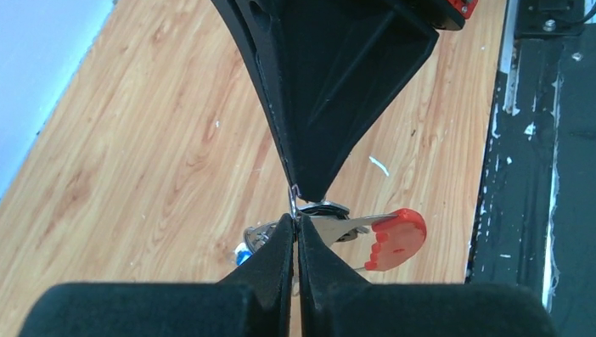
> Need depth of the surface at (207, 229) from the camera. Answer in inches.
18.4 in
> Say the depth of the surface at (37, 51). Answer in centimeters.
64.6 cm
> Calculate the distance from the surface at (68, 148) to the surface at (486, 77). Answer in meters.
0.638 m
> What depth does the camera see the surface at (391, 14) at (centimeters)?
11.8 cm
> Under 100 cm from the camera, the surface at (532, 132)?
Yes
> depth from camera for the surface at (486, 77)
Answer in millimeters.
442 mm
